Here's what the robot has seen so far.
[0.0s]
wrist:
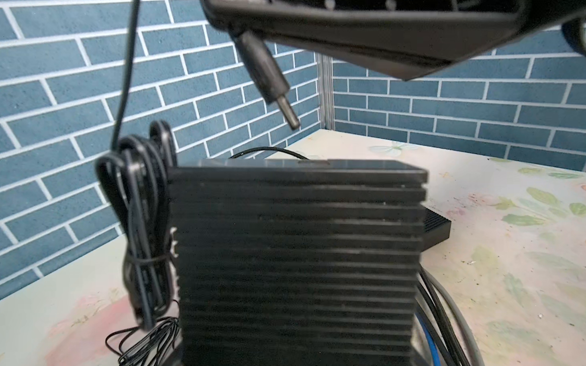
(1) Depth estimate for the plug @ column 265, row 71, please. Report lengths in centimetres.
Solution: Around 7.6 centimetres.
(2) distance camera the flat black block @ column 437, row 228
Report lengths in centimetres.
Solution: Around 36.3 centimetres.
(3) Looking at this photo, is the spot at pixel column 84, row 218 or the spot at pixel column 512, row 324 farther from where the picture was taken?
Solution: The spot at pixel column 84, row 218.
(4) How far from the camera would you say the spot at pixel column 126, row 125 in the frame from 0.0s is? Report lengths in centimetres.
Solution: Around 48.1 centimetres.
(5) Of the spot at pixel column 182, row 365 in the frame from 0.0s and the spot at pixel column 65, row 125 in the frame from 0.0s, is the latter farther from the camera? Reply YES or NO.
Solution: YES.
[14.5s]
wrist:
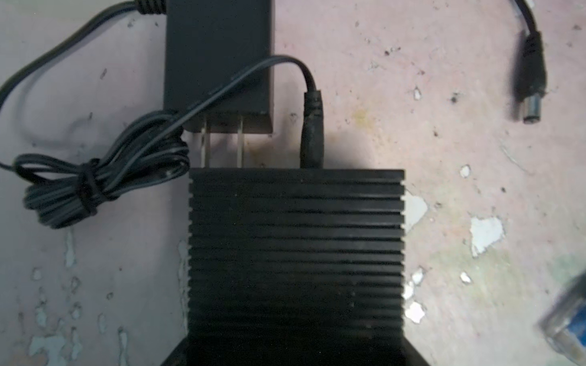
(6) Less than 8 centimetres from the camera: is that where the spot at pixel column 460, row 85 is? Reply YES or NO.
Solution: NO.
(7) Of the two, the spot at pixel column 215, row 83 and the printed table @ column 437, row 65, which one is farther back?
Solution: The printed table @ column 437, row 65.
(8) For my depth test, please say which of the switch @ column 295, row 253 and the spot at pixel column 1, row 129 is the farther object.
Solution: The spot at pixel column 1, row 129.
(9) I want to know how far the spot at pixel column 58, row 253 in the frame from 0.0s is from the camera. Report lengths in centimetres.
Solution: Around 45.1 centimetres.
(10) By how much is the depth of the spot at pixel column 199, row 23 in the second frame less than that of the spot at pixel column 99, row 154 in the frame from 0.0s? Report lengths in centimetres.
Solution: 37.0 centimetres.
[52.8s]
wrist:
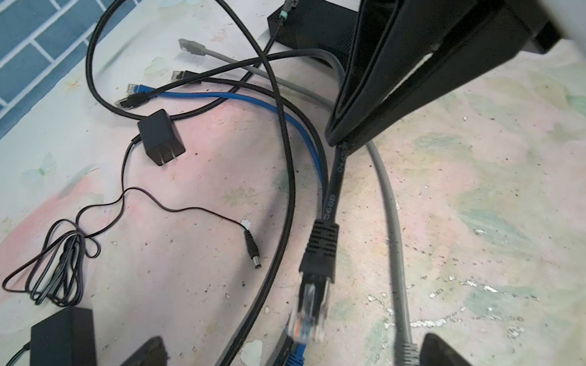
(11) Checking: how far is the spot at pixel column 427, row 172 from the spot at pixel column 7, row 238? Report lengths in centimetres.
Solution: Around 45.0 centimetres.
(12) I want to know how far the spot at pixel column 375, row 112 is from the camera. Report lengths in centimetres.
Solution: Around 12.7 centimetres.
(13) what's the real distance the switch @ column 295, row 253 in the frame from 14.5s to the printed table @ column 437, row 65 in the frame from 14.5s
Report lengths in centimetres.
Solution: Around 9.7 centimetres.
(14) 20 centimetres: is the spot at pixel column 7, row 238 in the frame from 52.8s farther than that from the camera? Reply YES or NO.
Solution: YES.
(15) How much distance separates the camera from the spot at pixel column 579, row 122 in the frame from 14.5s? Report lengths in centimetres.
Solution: Around 11.7 centimetres.
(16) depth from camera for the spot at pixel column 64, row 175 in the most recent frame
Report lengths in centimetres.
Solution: Around 32.6 centimetres.
